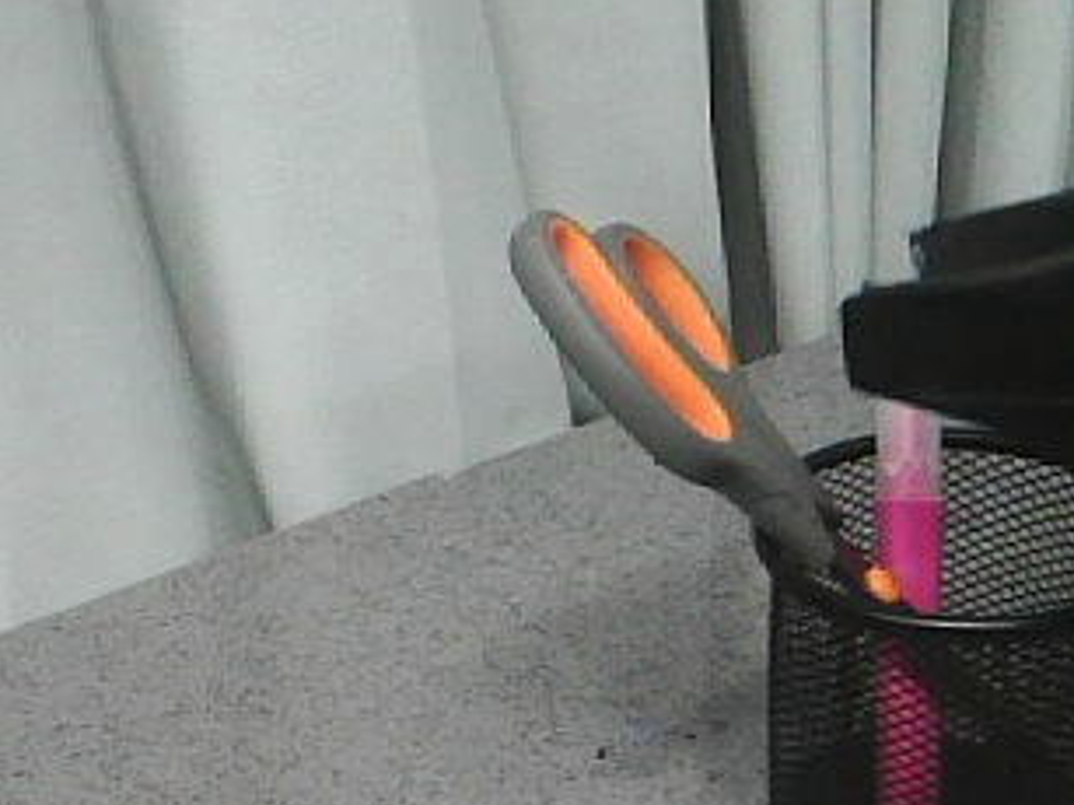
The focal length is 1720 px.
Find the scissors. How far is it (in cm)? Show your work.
Position in the image: (624, 309)
Edges: (547, 210), (828, 572)
Apparent span = √((828 − 547)² + (572 − 210)²) = 458 px
Physical span ≈ 10.2 cm
Depth = focal length × physical span ÷ apparent span = 1720 × 10.2 ÷ 458 = 38.3 cm
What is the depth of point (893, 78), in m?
0.704
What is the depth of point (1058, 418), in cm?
31.7
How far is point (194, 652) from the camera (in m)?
0.559
